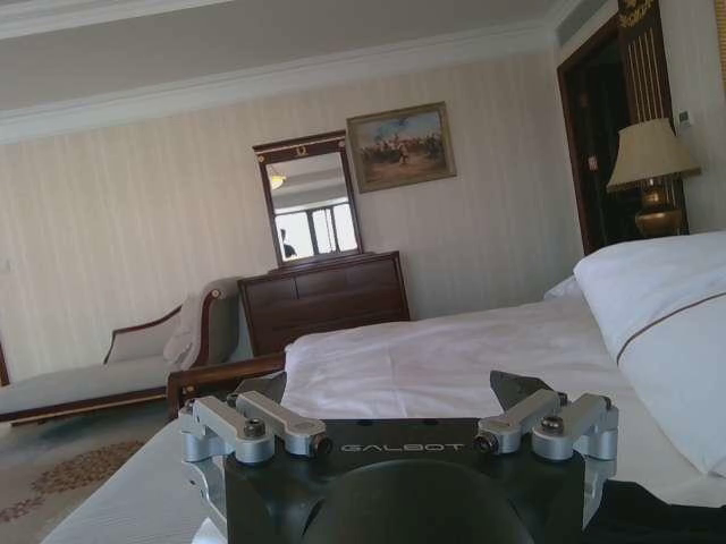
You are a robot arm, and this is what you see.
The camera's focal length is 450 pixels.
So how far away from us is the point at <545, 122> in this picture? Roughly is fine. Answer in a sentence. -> From the look of it, the point at <545, 122> is 3.7 meters from the camera.
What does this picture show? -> A bedroom seen over a black and silver robot gripper, with a white-covered bed, a dark wooden dresser with a mirror, a chaise longue, a framed painting and a table lamp.
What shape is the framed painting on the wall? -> Rectangular
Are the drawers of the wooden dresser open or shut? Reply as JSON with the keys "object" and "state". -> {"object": "dresser drawers", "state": "shut"}
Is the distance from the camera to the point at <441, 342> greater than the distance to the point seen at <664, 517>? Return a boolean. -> true
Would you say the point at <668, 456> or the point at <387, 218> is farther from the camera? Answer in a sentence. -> When the point at <668, 456> and the point at <387, 218> are compared by camera distance, the farther is the point at <387, 218>.
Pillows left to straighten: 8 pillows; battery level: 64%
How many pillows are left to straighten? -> There are 8 pillows left to straighten.
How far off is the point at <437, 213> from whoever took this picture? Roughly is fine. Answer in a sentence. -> From where the picture was taken, the point at <437, 213> is about 3.7 meters away.
